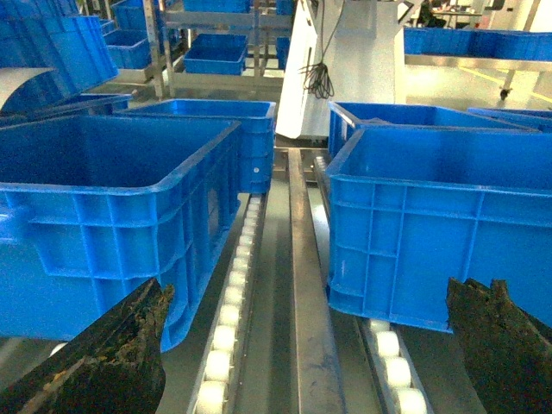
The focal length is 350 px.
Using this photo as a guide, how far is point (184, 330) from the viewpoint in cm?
34.3

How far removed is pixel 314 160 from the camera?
106.8 cm

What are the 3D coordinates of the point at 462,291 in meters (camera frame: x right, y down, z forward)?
(0.050, 0.022, 0.097)

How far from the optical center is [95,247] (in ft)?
0.914

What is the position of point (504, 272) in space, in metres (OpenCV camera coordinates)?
(0.202, 0.054, 0.318)

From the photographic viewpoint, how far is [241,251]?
537 millimetres

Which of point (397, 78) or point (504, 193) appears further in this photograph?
point (397, 78)

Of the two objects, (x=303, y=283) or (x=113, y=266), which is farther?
(x=303, y=283)

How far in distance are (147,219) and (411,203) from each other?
22.6 cm

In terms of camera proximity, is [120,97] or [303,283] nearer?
[303,283]

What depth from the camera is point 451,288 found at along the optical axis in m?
0.105

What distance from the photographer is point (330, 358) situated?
30.3 cm

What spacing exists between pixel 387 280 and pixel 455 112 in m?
0.755

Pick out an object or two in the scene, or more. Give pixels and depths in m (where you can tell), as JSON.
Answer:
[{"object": "blue box", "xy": [104, 216], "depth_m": 0.269}, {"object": "white column", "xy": [345, 60]}]

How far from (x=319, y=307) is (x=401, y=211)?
0.133 m

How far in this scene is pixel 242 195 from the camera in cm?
78.4

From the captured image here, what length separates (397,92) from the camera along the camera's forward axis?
4.455ft
